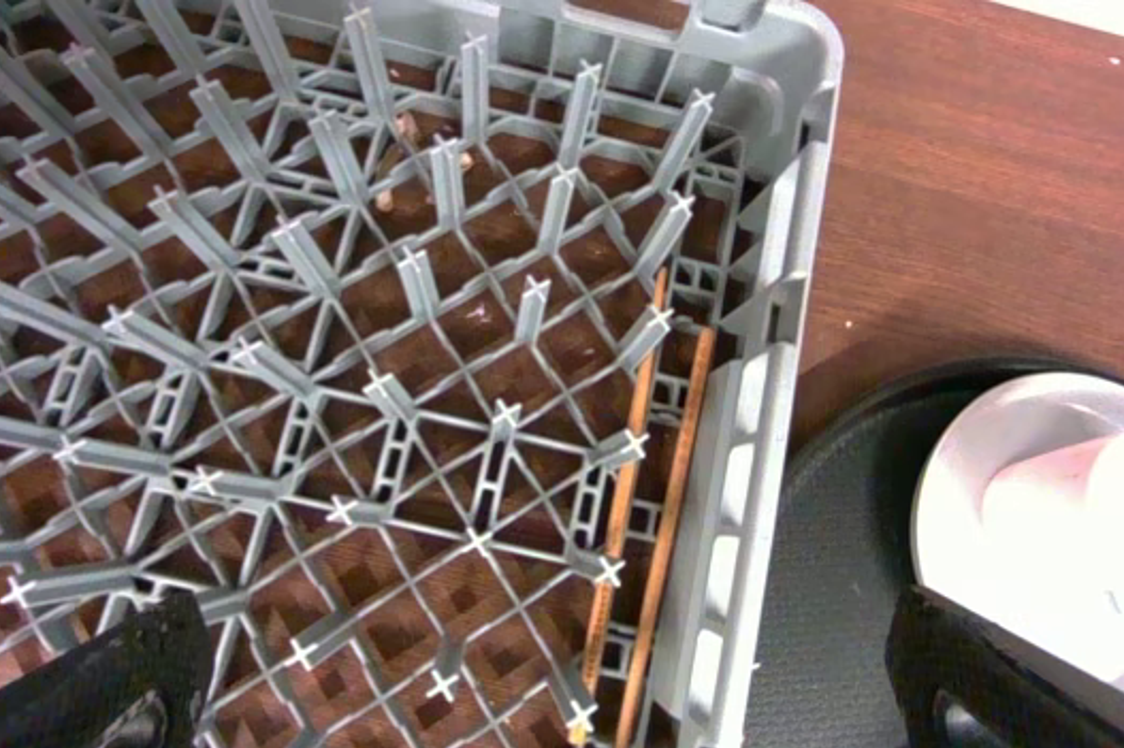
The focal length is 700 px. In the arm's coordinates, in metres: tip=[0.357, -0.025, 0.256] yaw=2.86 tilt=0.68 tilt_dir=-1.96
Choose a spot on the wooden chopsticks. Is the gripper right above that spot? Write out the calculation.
Wooden chopsticks: at (670, 518)
Going straight down, the gripper lands at: (505, 563)
Offset right in the picture ≈ 0.081 m
Offset up in the picture ≈ 0.022 m
Picture right, in the arm's axes = (cos(yaw), sin(yaw)) = (cos(2.86), sin(2.86)) = (-0.961, 0.278)
Picture up, in the arm's axes = (-sin(yaw), cos(yaw)) = (-0.278, -0.961)
Move = offset right · picture right + offset up · picture up = 0.081 · (-0.961, 0.278) + 0.022 · (-0.278, -0.961) = (-0.084, 0.001) m
Target = tip + move = (0.357, -0.025) + (-0.084, 0.001) = (0.273, -0.024) m
Distance to move = √((-0.084)² + 0.001²) = 0.084 m
Lined up (within 0.02 m)? 0.084 ≥ 0.02, so no
